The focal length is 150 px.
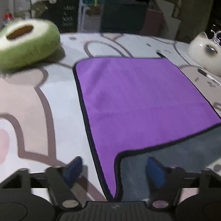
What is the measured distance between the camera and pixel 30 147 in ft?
0.589

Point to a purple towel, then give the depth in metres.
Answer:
(136,101), 0.262 metres

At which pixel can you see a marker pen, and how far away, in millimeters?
(216,81), 402 millimeters

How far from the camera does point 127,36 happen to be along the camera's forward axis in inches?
20.31

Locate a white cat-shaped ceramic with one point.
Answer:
(209, 54)

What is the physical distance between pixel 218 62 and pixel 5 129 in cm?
61.3

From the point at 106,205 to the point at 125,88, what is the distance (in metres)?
0.244

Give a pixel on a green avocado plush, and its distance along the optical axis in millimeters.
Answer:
(25, 44), 251 millimeters

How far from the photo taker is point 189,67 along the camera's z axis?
431mm

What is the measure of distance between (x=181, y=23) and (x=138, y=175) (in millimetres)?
3347

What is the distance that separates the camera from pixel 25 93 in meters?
0.247

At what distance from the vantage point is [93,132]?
20.5cm

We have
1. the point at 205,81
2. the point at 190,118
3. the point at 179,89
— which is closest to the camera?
the point at 190,118

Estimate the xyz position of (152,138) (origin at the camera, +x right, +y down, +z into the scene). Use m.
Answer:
(0.060, 0.040, 0.212)

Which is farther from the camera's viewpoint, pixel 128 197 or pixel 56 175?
pixel 128 197

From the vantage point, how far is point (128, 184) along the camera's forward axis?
0.151m

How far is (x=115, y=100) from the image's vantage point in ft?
0.837

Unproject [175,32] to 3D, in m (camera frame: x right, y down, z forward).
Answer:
(1.065, -1.333, 2.152)

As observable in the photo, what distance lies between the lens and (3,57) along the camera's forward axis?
24.1cm

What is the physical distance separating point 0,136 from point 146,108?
24.1 centimetres

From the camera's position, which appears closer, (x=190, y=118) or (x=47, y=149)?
(x=47, y=149)

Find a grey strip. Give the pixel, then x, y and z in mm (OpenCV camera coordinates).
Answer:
(173, 154), at (85, 59, 189)
